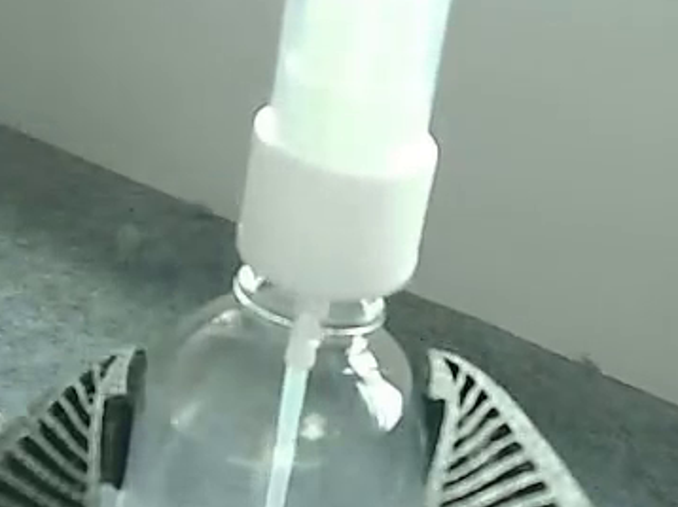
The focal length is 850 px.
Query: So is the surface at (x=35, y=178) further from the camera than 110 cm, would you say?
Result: No
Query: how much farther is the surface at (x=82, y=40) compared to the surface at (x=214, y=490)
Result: Approximately 42.5 cm
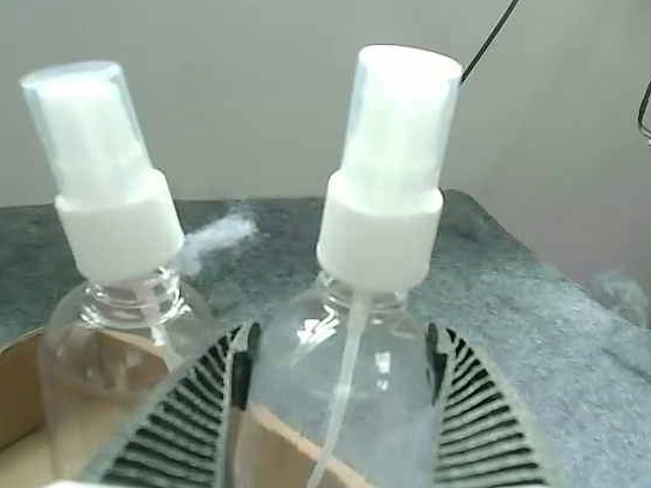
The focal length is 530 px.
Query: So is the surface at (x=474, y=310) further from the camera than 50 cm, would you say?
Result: No
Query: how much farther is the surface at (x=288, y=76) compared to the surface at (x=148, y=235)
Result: Approximately 24.7 cm
